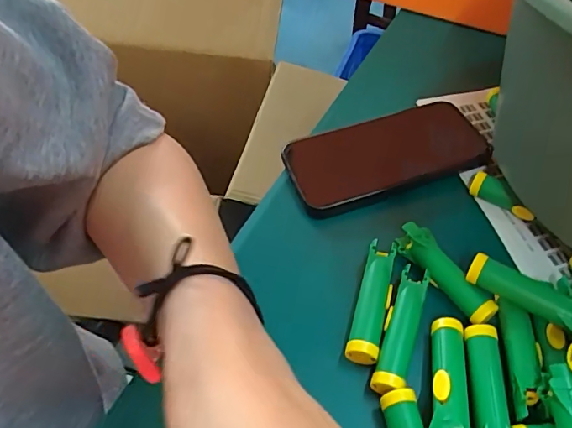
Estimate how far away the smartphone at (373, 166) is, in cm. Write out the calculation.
Edge pixels: (292, 183), (472, 124)
Real size parallel to the image plane ≈ 15.8 cm
Apparent size = √((472 - 292)² + (183 - 124)²) = 189 px
Focal length ≈ 480 px
Distance = focal length · real size / apparent size = 480 · 15.8 / 189 = 40.1 cm
